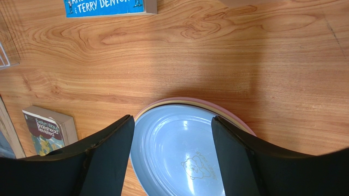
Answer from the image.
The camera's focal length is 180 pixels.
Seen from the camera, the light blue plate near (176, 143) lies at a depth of 243 mm.
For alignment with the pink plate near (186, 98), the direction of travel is right.
